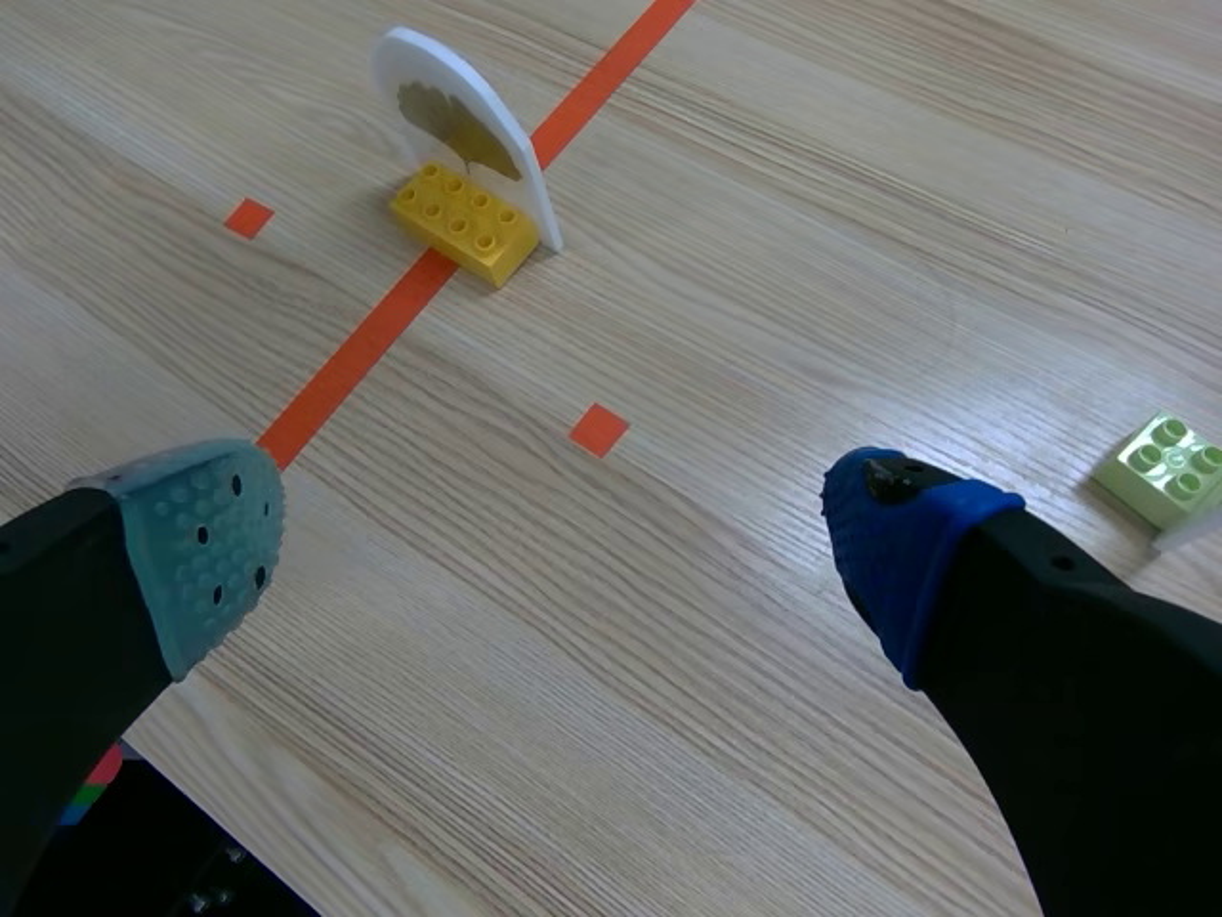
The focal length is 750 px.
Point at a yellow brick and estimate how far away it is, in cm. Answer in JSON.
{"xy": [443, 209], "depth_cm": 35.3}
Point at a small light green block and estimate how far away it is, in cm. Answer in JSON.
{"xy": [1165, 472], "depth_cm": 29.1}
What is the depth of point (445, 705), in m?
0.290
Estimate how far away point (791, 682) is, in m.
0.288
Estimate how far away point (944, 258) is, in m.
0.359
